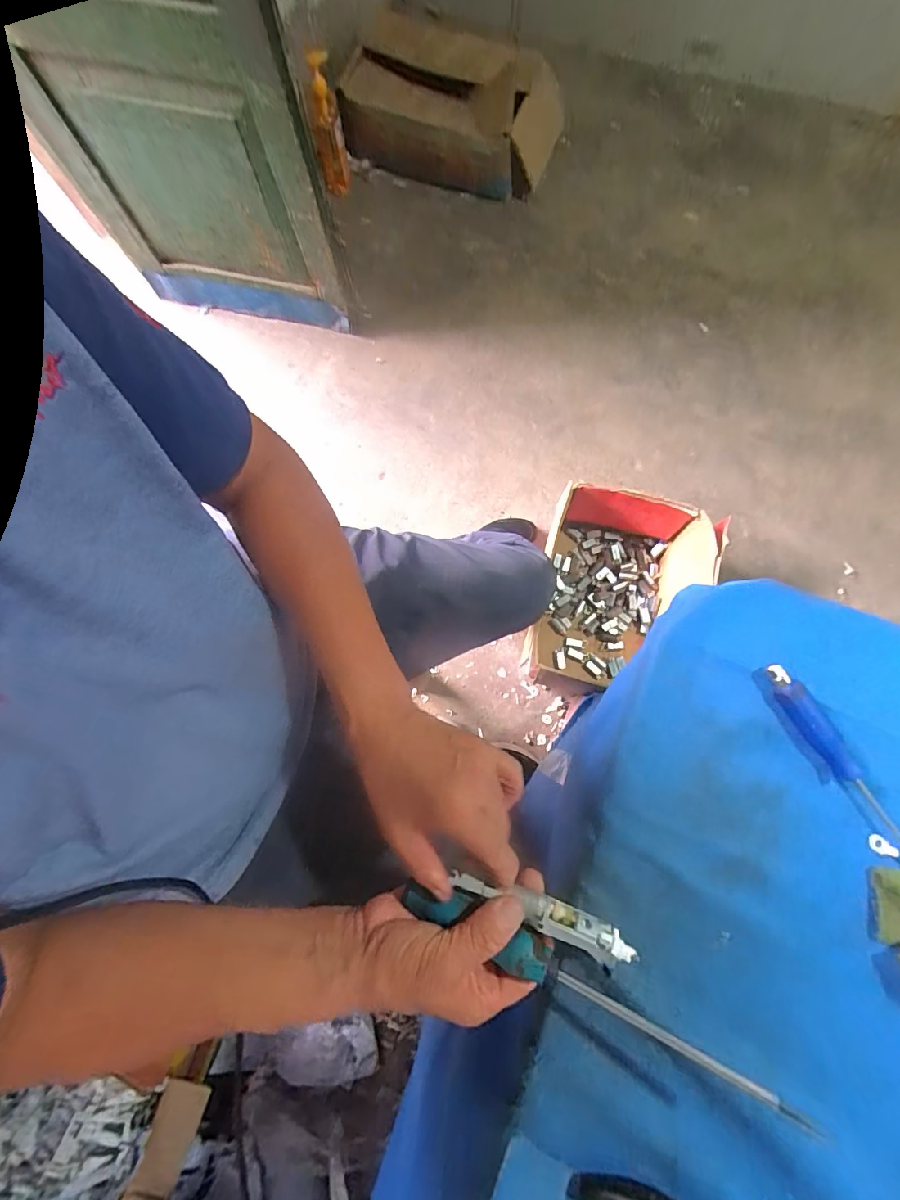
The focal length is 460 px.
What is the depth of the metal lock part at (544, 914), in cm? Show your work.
Endpoints: (455, 872), (635, 961)
Real size ≈ 12.9 cm
Size in the image = √((635 − 455)² + (961 − 872)²) = 201 px
Distance = focal length × real size ÷ size in the image = 460 × 12.9 ÷ 201 = 29.5 cm
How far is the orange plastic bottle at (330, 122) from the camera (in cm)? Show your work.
Endpoints: (311, 50), (339, 195)
Real size ≈ 39.6 cm
Size in the image = √((339 − 311)² + (195 − 50)²) = 148 px
Distance = focal length × real size ÷ size in the image = 460 × 39.6 ÷ 148 = 123.1 cm
